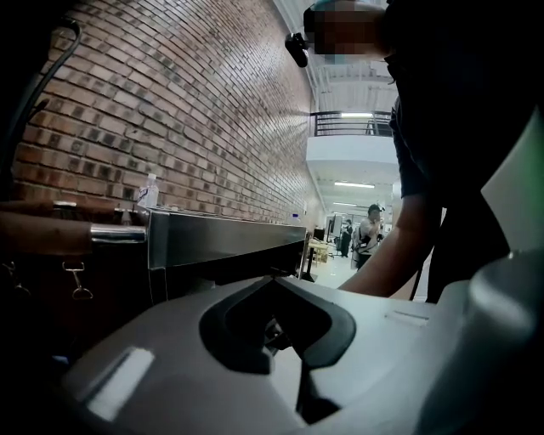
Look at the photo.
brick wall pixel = <169, 127>
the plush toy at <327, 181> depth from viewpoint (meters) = not found
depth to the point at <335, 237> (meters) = 4.6
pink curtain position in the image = not in the image
